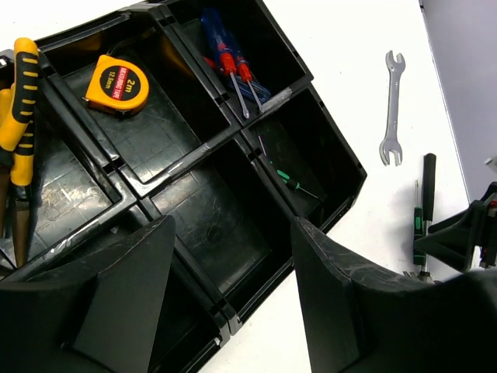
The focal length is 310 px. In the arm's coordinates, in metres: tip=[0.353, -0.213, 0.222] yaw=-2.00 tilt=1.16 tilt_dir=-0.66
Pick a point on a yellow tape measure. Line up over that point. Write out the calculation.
Yellow tape measure: pixel (117, 83)
Spot straight below the gripper: (150, 241)
Error right in the image ~ -0.050 m
Error up in the image ~ 0.157 m
Image right, in the arm's axes = (cos(yaw), sin(yaw)) = (cos(-2.00), sin(-2.00)) = (-0.416, -0.909)
Image up, in the arm's axes = (-sin(yaw), cos(yaw)) = (0.909, -0.416)
Move = error right * image right + error up * image up = -0.050 * (-0.416, -0.909) + 0.157 * (0.909, -0.416) = (0.164, -0.020) m
Goal = tip + move = (0.353, -0.213) + (0.164, -0.020) = (0.517, -0.233) m
Distance to move = sqrt(0.164**2 + (-0.020)**2) = 0.165 m
Lined up before moving (within 0.02 m)? 0.165 >= 0.02, so no
